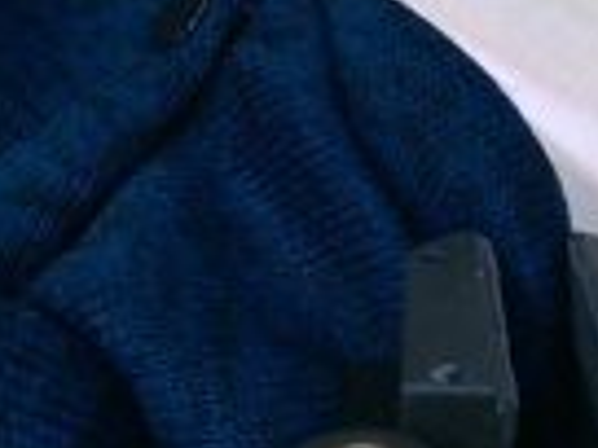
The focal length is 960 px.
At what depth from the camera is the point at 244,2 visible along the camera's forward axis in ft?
0.423

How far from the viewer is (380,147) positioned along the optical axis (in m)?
0.109

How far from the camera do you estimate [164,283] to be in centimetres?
10.2

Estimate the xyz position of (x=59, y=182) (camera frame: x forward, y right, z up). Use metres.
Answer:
(0.115, -0.027, 0.005)

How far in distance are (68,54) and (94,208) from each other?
0.105ft

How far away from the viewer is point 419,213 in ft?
0.342

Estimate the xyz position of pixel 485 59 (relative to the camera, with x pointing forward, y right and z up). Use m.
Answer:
(0.184, 0.037, 0.032)

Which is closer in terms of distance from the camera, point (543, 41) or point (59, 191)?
point (59, 191)

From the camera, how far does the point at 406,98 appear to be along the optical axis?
0.109 metres

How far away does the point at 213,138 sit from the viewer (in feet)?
0.387

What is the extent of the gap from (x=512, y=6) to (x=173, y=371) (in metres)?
0.120

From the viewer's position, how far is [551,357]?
0.310 ft

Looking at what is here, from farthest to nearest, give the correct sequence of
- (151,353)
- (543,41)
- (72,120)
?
(543,41), (72,120), (151,353)

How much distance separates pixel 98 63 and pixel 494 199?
0.196ft

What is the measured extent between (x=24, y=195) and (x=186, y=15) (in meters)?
0.031

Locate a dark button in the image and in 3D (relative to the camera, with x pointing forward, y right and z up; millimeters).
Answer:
(182,15), at (127, -15, 27)

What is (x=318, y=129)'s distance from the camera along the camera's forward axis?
11.1cm

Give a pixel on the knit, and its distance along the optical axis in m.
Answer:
(2, 221), 0.115 m

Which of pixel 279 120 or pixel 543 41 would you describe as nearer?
pixel 279 120
